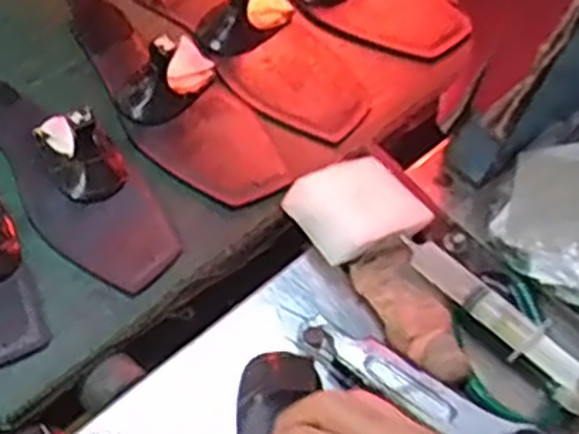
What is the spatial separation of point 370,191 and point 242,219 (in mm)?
87

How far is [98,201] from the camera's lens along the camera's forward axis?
0.56 meters

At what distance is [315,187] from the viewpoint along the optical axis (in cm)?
52.9

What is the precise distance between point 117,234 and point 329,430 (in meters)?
0.21

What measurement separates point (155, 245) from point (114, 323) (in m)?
0.06

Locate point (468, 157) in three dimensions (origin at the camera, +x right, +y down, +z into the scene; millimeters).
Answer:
(112, -37, 596)

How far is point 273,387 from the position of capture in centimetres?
44.9

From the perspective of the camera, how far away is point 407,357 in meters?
0.49

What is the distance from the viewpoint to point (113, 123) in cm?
60.0

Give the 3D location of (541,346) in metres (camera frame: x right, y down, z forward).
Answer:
(0.136, 0.075, 0.501)

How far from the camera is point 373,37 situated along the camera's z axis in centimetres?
68.5

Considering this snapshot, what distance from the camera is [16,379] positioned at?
0.47 meters

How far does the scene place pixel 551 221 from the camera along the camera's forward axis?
21.31 inches

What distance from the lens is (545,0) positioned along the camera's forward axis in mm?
484

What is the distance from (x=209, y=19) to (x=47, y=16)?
0.430 feet

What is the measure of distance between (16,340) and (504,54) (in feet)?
1.08

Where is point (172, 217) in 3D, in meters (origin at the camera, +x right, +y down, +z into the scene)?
(-0.080, 0.000, 0.563)
